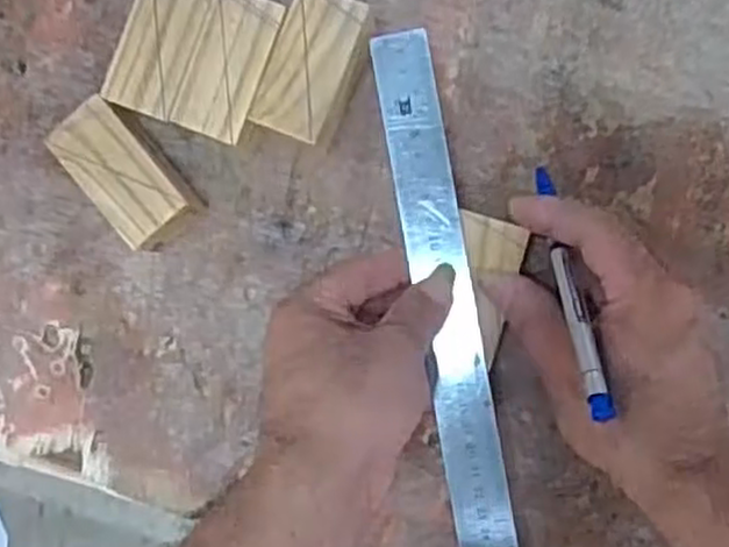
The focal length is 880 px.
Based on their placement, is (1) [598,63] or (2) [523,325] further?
(1) [598,63]

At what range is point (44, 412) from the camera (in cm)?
47.2

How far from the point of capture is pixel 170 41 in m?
0.430

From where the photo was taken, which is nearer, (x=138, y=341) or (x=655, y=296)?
(x=655, y=296)

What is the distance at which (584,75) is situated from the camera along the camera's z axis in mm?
444

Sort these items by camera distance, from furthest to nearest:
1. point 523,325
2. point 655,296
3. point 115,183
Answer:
point 115,183
point 523,325
point 655,296

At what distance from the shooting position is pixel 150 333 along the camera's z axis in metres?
0.468

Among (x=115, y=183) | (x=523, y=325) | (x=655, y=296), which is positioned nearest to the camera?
(x=655, y=296)

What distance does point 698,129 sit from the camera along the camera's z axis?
436mm

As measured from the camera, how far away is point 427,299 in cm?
40.4

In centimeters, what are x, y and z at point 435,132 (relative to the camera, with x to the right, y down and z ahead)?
(3.4, -6.7, 41.6)

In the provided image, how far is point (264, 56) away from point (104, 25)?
103 millimetres

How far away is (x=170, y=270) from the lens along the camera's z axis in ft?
1.528

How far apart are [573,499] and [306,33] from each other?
267 millimetres

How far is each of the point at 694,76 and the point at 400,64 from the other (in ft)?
0.488

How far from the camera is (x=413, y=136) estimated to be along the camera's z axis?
41.7cm

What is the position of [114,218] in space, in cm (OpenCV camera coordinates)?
(-12.1, -2.7, 43.2)

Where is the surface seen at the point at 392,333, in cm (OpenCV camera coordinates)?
(1.2, 2.5, 36.8)

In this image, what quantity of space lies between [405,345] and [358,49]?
0.488 feet

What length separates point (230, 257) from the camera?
46.5 centimetres

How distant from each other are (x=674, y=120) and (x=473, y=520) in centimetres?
22.1

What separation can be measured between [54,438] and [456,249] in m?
0.238

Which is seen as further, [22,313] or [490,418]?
[22,313]
